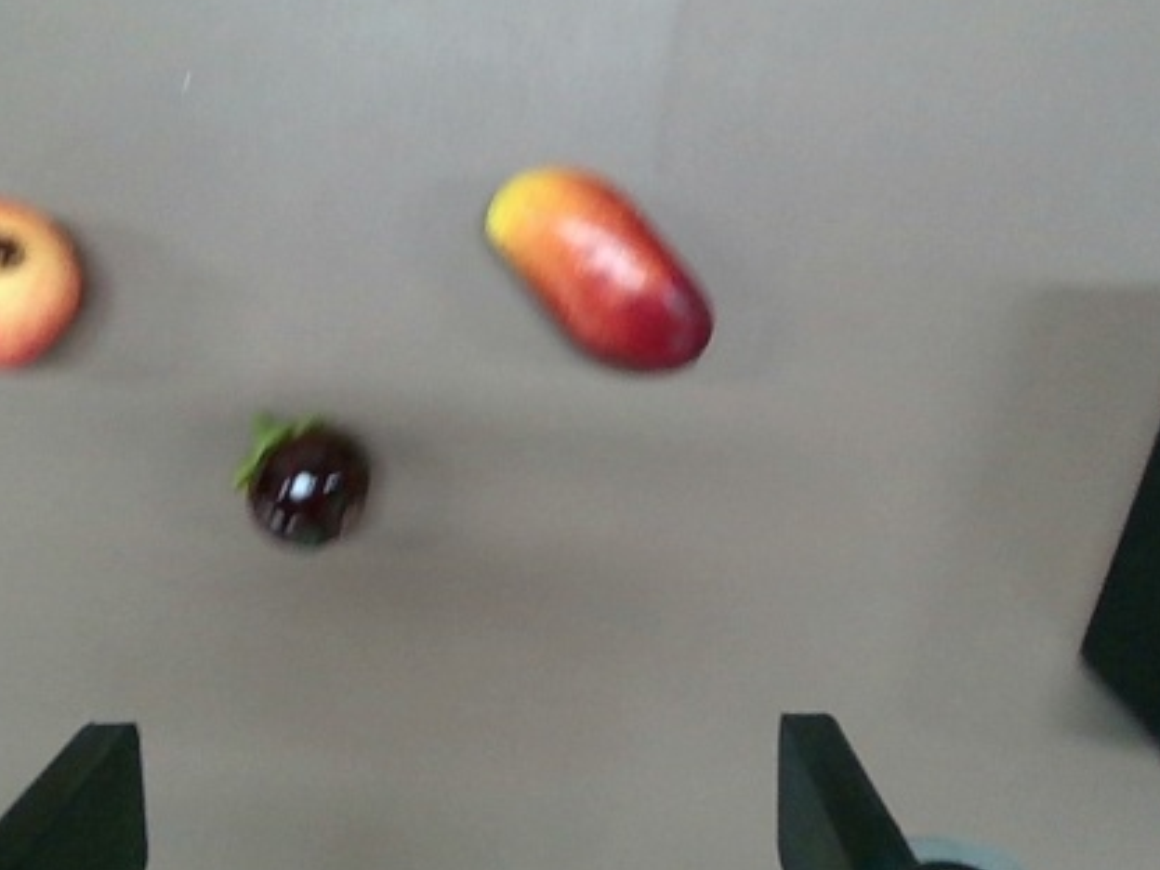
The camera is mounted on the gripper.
the small dark glossy fruit at pixel <308, 469> width estimate - 60 mm
width (the long red-yellow mango-like fruit at pixel <573, 238>) - 61 mm
max dimension of the long red-yellow mango-like fruit at pixel <573, 238> - 117 mm
